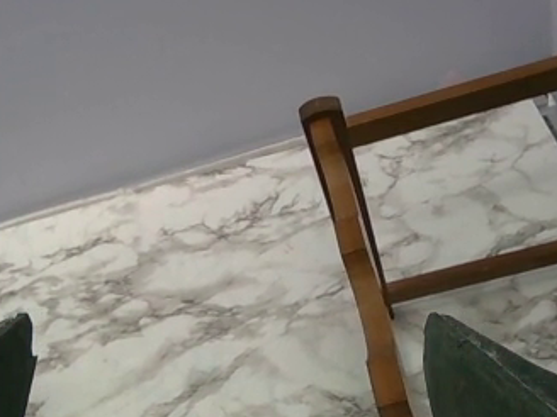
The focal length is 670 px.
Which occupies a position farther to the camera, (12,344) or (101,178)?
(101,178)

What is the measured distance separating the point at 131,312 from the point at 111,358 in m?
0.06

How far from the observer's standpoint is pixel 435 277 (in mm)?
619

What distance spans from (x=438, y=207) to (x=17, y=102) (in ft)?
1.64

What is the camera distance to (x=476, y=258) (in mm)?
666

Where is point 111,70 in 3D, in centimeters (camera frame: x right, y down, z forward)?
(-19.3, -15.9, 76.9)

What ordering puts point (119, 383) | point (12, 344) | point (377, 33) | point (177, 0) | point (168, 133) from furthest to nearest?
point (168, 133), point (377, 33), point (177, 0), point (119, 383), point (12, 344)

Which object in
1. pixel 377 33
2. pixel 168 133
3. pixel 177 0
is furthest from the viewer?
pixel 168 133

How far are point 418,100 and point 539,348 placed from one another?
10.59 inches

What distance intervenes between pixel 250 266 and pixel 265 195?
106 millimetres

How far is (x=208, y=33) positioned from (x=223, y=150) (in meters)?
0.17

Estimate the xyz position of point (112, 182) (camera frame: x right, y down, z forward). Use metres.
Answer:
(-0.222, -0.035, 0.887)

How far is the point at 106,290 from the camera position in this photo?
0.77 m

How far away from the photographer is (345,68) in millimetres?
807

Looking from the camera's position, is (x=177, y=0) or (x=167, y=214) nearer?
(x=177, y=0)

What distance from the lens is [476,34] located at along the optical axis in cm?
79.8

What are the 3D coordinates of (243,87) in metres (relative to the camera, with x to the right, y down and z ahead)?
(-0.043, -0.145, 0.809)

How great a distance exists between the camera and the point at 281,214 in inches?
30.55

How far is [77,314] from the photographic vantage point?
756mm

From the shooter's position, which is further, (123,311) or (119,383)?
(123,311)

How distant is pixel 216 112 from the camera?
32.66 inches

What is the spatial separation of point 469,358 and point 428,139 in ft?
2.30

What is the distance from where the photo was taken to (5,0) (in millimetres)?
695
